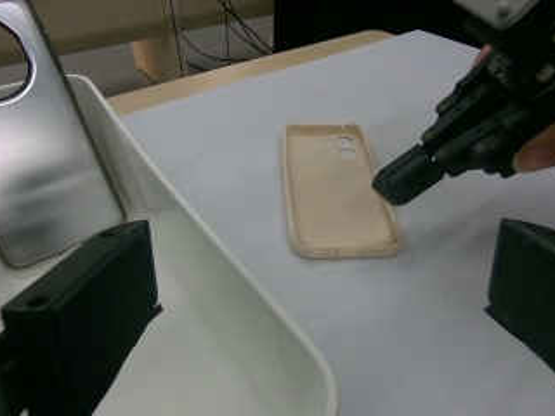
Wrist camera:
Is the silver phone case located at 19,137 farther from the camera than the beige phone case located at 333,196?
no

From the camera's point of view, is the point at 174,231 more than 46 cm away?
no

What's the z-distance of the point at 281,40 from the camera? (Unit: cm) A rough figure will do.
Somewhere near 157 cm.

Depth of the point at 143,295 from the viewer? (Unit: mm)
Around 89 mm.

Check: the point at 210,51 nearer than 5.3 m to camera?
yes

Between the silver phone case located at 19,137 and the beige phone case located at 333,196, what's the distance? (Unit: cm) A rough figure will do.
I get 22 cm.

